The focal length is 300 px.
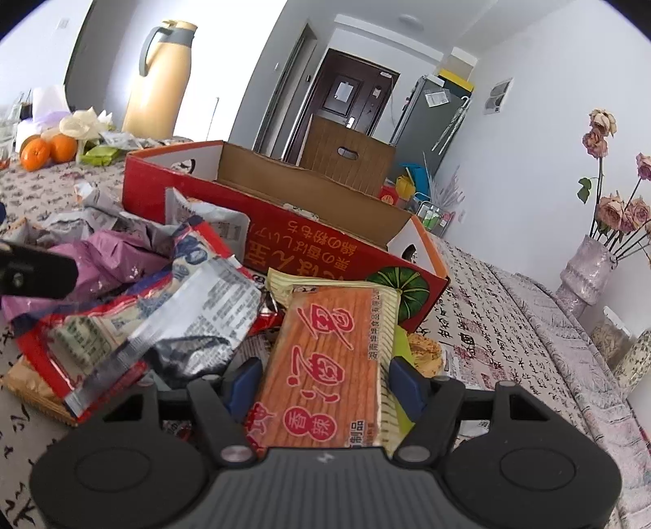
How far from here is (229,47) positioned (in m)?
2.00

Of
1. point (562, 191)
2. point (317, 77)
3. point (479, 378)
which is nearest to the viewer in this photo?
point (479, 378)

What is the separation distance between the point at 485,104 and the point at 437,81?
748 mm

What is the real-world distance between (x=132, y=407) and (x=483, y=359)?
33.6cm

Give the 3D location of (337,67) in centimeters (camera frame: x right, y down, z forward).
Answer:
(17.5, -353.9, 376.1)

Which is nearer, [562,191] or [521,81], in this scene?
[562,191]

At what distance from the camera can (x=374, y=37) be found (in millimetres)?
3314

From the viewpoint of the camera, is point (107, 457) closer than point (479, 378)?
Yes

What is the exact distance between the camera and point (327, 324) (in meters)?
0.15

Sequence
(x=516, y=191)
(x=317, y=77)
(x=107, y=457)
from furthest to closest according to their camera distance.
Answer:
(x=317, y=77)
(x=516, y=191)
(x=107, y=457)

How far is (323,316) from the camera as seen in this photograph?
160 millimetres

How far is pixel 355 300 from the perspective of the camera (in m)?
0.17

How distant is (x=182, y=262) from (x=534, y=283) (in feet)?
2.94

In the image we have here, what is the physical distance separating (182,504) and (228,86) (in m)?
3.04

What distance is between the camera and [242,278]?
0.16 m

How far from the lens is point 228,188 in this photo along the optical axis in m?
0.23

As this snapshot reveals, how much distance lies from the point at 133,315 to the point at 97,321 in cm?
1.7

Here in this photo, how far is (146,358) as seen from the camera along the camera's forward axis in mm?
107

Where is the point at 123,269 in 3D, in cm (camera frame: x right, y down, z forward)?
(-12.5, -1.5, 15.6)

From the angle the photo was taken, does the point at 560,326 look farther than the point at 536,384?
Yes

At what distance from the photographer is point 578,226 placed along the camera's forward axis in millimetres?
769

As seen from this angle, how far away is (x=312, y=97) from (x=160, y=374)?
504.6cm

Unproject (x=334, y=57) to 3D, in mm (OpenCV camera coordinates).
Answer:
(118, -3692, 3681)
